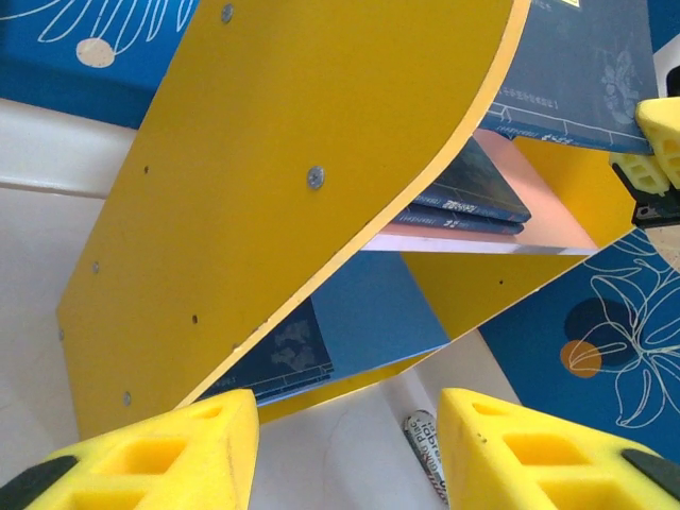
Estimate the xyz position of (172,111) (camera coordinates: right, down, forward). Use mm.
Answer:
(-115, -98, 285)

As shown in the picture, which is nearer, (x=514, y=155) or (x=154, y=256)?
(x=154, y=256)

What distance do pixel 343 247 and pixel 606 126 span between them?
0.185m

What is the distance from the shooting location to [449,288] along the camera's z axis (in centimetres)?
69.2

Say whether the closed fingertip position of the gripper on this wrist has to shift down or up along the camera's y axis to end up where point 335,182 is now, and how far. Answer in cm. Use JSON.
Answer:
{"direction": "up", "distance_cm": 6.7}

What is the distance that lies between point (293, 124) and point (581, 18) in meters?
0.182

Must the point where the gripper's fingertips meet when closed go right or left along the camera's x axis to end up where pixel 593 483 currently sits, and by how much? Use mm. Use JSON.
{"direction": "right", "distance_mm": 33}

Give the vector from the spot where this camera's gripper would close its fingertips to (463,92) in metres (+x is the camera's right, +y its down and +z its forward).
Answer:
(0.041, -0.091, 0.050)

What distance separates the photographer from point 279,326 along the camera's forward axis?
0.431 meters

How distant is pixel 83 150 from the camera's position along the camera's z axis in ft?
1.752

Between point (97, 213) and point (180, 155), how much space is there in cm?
38.2

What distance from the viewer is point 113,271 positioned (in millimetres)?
356

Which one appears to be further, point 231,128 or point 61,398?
point 61,398

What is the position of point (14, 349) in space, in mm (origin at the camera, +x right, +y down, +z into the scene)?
(-335, 97, 425)

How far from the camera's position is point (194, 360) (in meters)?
0.265

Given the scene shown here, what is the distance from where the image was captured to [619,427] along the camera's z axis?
64.9 centimetres

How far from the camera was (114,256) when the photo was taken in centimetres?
35.5

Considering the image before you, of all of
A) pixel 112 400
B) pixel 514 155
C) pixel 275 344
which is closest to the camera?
pixel 112 400

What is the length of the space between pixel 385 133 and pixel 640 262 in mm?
651

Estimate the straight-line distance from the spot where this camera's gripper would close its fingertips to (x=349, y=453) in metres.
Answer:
0.573

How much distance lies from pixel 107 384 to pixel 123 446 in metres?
0.350

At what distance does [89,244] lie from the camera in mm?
395

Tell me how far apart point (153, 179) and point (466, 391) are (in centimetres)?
28.5

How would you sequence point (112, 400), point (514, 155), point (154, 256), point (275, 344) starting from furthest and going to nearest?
point (514, 155)
point (275, 344)
point (112, 400)
point (154, 256)

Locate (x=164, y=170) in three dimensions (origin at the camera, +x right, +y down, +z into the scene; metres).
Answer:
(-0.124, -0.059, 0.293)

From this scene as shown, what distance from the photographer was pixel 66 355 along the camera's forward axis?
44.2 cm

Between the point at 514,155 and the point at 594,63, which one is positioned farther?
the point at 514,155
